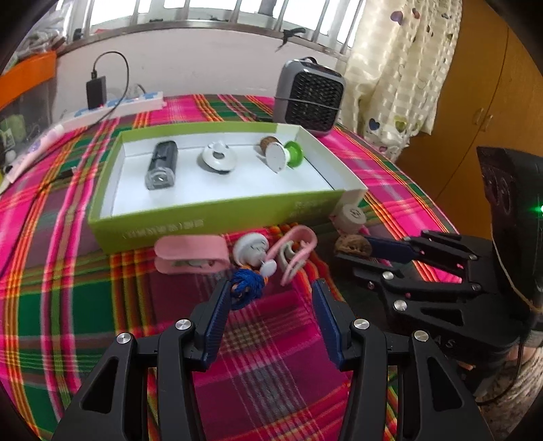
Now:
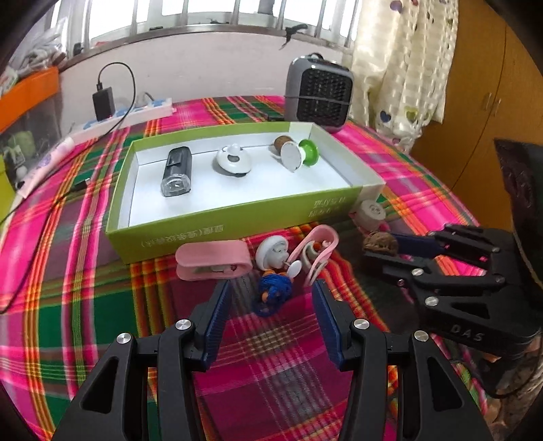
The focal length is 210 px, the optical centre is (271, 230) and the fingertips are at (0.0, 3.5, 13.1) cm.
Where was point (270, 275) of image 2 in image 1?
[242, 271]
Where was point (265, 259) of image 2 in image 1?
[241, 256]
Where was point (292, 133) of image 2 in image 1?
[279, 135]
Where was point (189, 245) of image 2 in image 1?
[169, 238]
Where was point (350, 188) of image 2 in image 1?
[331, 191]
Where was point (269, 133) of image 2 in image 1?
[256, 133]
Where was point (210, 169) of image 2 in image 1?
[194, 165]
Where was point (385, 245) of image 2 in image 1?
[356, 247]
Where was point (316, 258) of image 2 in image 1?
[293, 258]
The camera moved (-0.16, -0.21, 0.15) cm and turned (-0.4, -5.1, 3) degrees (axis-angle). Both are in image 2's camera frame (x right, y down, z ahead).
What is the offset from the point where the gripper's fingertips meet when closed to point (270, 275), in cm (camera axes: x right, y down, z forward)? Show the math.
Match in image 1: (242, 271)
Lens distortion: small
Without the rotation = (242, 271) rotated by (0.4, 5.1, -3) degrees = (263, 270)
Disparity in x = 263 − 270 = -7 px, too small to triangulate
Depth ≈ 12.1 cm
Right of the camera = (x − centre x) × depth ÷ focal length = (270 − 271) × 12.1 ÷ 210 = -0.1 cm
Down from the camera = (y − centre y) × depth ÷ focal length = (275 − 230) × 12.1 ÷ 210 = 2.6 cm
From the fingertips = (right, down, depth) − fingertips = (-0.1, 2.6, 12.1) − (0.0, 3.5, 13.1) = (-0.1, -0.9, -1.0) cm
Is that point where the fingertips would close? maybe
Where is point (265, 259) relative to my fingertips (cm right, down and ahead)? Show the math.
Match in image 1: (241, 256)
Lens distortion: small
Without the rotation = (241, 256) rotated by (0.4, 5.1, -3) degrees = (261, 255)
Disparity in x = 261 − 265 = -4 px, too small to triangulate
Depth ≈ 13.1 cm
Right of the camera = (x − centre x) × depth ÷ focal length = (265 − 271) × 13.1 ÷ 210 = -0.4 cm
Down from the camera = (y − centre y) × depth ÷ focal length = (259 − 230) × 13.1 ÷ 210 = 1.8 cm
From the fingertips = (right, down, depth) − fingertips = (-0.4, 1.8, 13.1) − (0.0, 3.5, 13.1) = (-0.4, -1.7, 0.0) cm
Is that point where the fingertips would close? maybe
